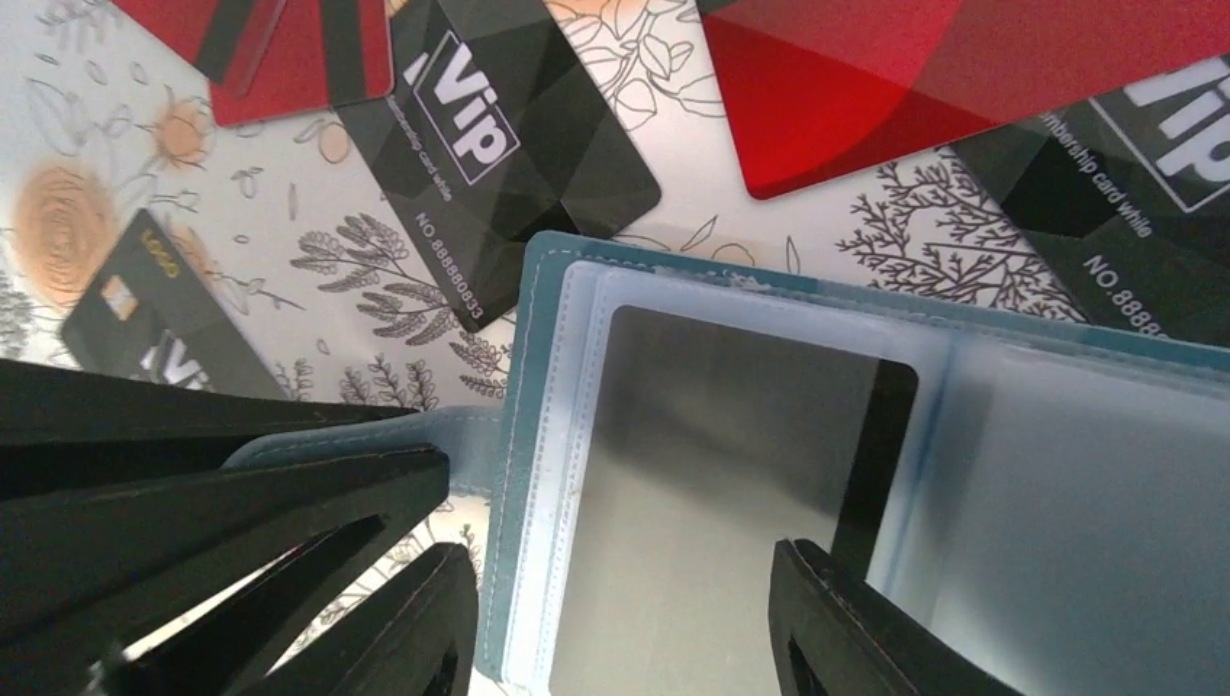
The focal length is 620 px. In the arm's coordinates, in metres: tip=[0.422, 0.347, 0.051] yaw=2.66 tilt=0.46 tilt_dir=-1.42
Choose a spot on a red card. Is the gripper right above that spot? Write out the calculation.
Red card: pixel (865, 80)
Where the gripper would land: (667, 524)
Gap right in the picture ~ 0.035 m
Gap up in the picture ~ 0.080 m
Picture right, in the arm's axes = (cos(yaw), sin(yaw)) = (cos(2.66), sin(2.66)) = (-0.886, 0.463)
Picture up, in the arm's axes = (-sin(yaw), cos(yaw)) = (-0.463, -0.886)
Move = gap right * picture right + gap up * picture up = 0.035 * (-0.886, 0.463) + 0.080 * (-0.463, -0.886) = (-0.068, -0.055) m
Target = tip + move = (0.422, 0.347) + (-0.068, -0.055) = (0.354, 0.292) m
Distance to move = sqrt((-0.068)**2 + (-0.055)**2) = 0.087 m
Lined up (within 0.02 m)? 0.087 >= 0.02, so no
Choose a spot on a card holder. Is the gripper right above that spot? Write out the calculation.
Card holder: pixel (1047, 518)
Where the gripper would land: (667, 524)
Gap right in the picture ~ 0.059 m
Gap up in the picture ~ 0.010 m
Picture right, in the arm's axes = (cos(yaw), sin(yaw)) = (cos(2.66), sin(2.66)) = (-0.886, 0.463)
Picture up, in the arm's axes = (-sin(yaw), cos(yaw)) = (-0.463, -0.886)
Move = gap right * picture right + gap up * picture up = 0.059 * (-0.886, 0.463) + 0.010 * (-0.463, -0.886) = (-0.057, 0.018) m
Target = tip + move = (0.422, 0.347) + (-0.057, 0.018) = (0.365, 0.365) m
Distance to move = sqrt((-0.057)**2 + 0.018**2) = 0.060 m
Lined up (within 0.02 m)? 0.060 >= 0.02, so no
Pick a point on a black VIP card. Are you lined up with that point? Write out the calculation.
Black VIP card: pixel (498, 148)
Where the gripper would land: (667, 524)
Gap right in the picture ~ -0.038 m
Gap up in the picture ~ 0.075 m
Picture right, in the arm's axes = (cos(yaw), sin(yaw)) = (cos(2.66), sin(2.66)) = (-0.886, 0.463)
Picture up, in the arm's axes = (-sin(yaw), cos(yaw)) = (-0.463, -0.886)
Move = gap right * picture right + gap up * picture up = -0.038 * (-0.886, 0.463) + 0.075 * (-0.463, -0.886) = (-0.001, -0.084) m
Target = tip + move = (0.422, 0.347) + (-0.001, -0.084) = (0.421, 0.263) m
Distance to move = sqrt((-0.001)**2 + (-0.084)**2) = 0.084 m
Lined up (within 0.02 m)? 0.084 >= 0.02, so no
